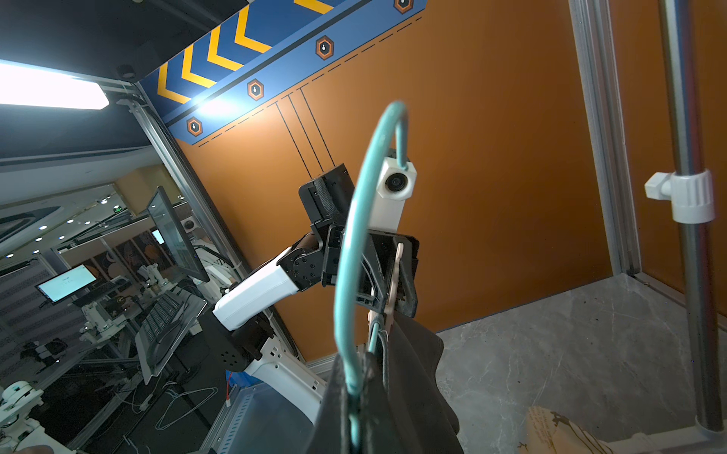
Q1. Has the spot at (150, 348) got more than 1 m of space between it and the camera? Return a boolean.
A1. false

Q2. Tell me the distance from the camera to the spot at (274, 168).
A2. Depth: 0.692 m.

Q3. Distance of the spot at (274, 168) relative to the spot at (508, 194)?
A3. Somewhere around 0.622 m.

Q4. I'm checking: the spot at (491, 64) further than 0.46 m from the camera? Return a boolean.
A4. true

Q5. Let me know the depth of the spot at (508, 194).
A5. Approximately 0.664 m.

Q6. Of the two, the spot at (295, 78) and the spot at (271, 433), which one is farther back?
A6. The spot at (271, 433) is further.

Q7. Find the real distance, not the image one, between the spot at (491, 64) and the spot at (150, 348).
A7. Estimated: 1.074 m.

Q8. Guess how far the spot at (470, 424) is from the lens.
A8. Around 0.526 m.

